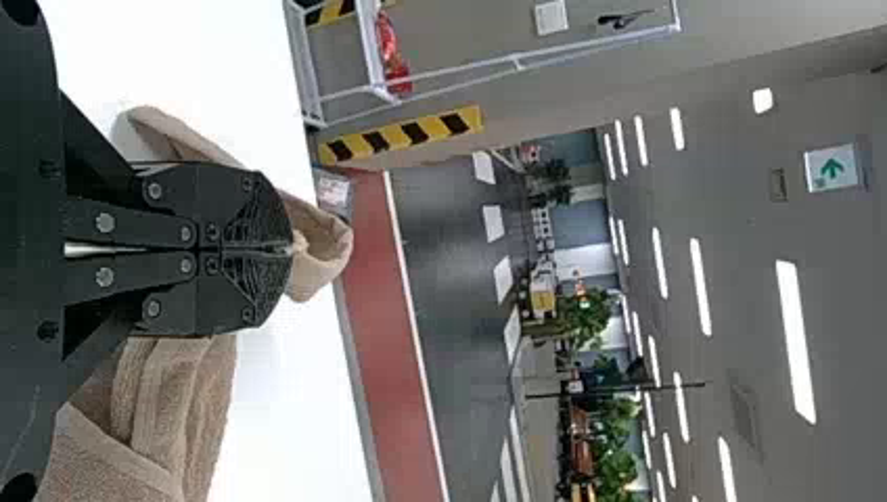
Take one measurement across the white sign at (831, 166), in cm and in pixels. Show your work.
Real size ≈ 21.5 cm
Opposite edges: (828, 149), (835, 188)
Size in pixels = √((835 - 828)² + (188 - 149)²) = 40 px
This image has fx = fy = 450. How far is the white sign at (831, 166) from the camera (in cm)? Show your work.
Distance from the camera = focal length · real size / size in pixels = 450 · 21.5 / 40 = 241.9 cm
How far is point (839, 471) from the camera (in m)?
3.169
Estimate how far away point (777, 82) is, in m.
2.204
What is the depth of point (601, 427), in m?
11.982
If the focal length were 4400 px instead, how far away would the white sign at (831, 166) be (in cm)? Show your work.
Distance from the camera = focal length · real size / size in pixels = 4400 · 21.5 / 40 = 2365.0 cm
